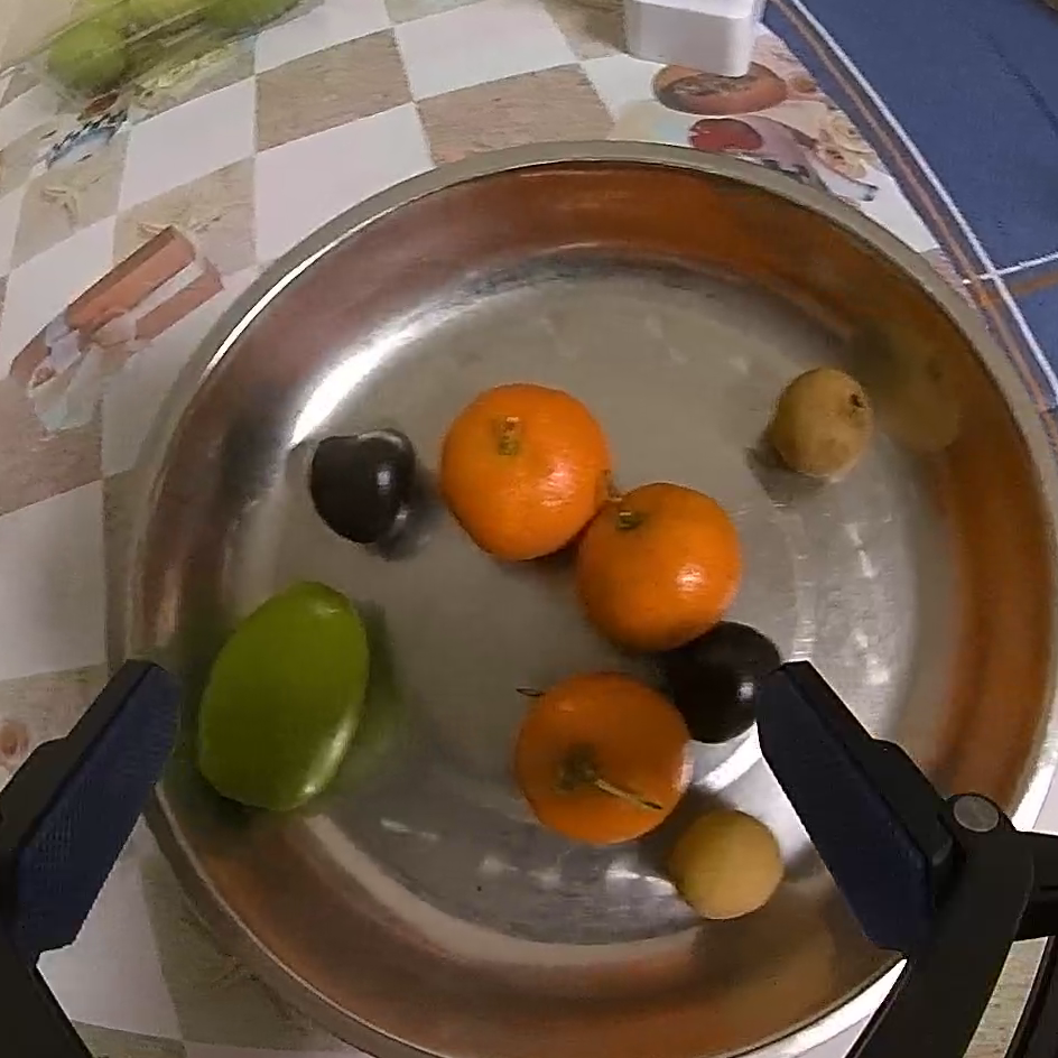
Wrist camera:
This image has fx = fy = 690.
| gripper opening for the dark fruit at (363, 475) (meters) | 0.026 |
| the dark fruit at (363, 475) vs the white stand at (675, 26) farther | white stand |
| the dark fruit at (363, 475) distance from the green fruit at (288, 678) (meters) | 0.051 |
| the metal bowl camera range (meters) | 0.135 |
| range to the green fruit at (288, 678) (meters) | 0.143 |
